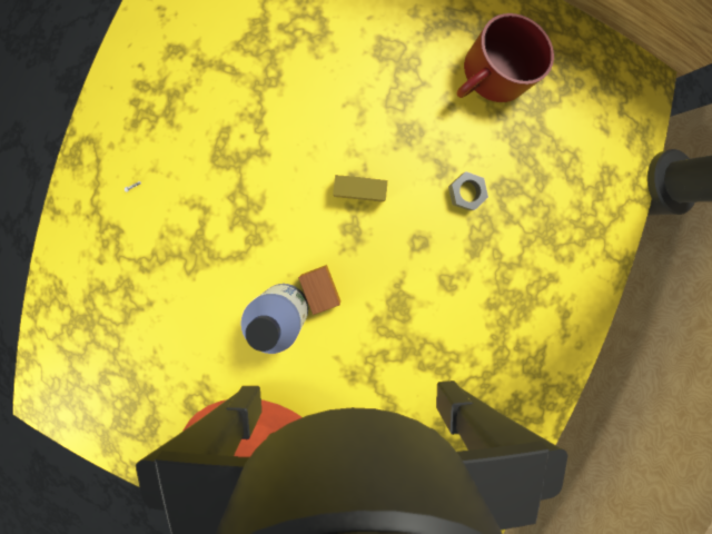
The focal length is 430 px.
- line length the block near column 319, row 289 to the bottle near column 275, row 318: 88 mm
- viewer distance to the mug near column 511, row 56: 463 mm
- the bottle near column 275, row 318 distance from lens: 381 mm
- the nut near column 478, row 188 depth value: 468 mm
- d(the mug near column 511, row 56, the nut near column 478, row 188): 178 mm
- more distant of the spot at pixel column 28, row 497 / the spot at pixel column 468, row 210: The spot at pixel column 28, row 497
